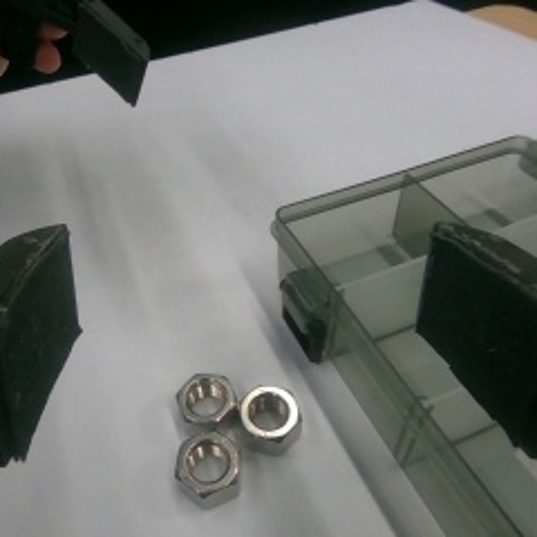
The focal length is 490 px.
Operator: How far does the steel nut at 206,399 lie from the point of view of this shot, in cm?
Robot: 18.9cm
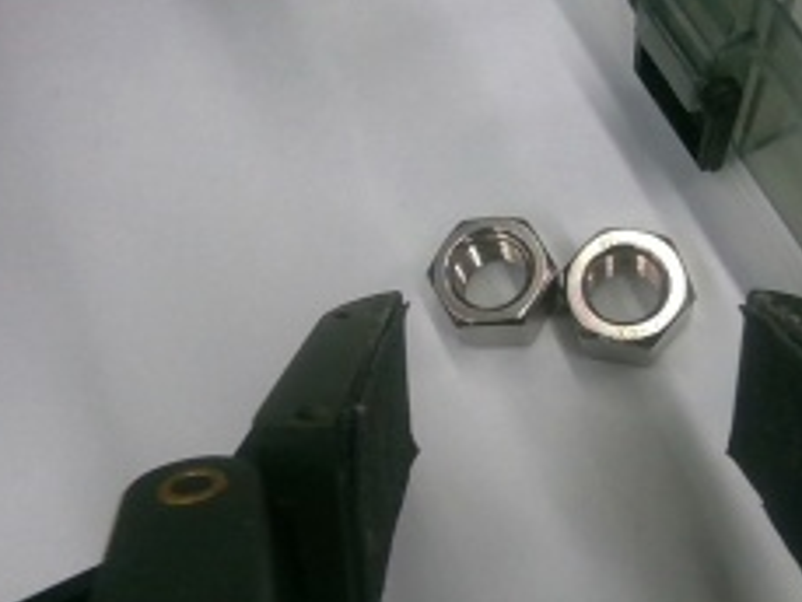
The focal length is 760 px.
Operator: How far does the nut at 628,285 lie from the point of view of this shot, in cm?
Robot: 14.1cm
